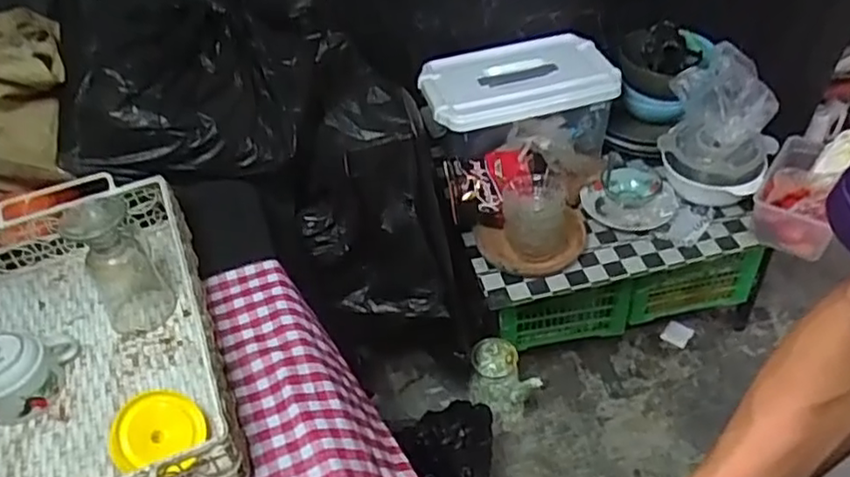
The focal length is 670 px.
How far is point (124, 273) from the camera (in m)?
0.699
